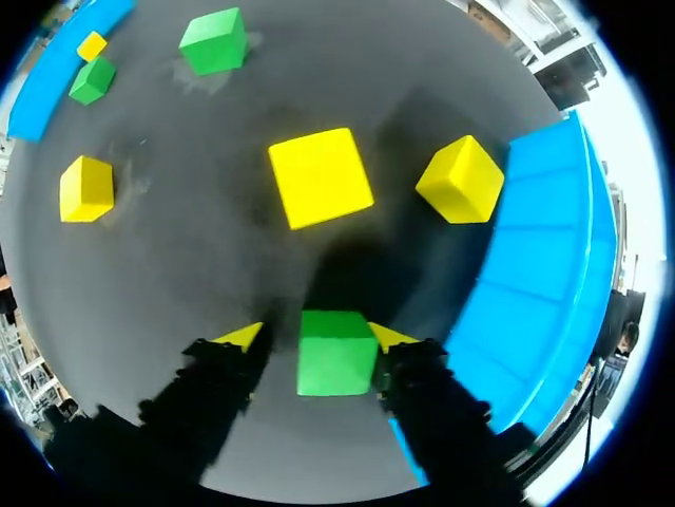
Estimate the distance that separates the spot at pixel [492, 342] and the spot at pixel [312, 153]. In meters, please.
0.115 meters

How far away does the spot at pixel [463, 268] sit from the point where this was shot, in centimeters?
10.9 centimeters

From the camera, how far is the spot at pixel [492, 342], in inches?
3.1 inches

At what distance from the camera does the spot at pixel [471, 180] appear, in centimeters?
7.4 centimeters

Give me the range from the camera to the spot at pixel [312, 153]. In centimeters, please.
6.9 centimeters

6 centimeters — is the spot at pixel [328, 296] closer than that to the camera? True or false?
false

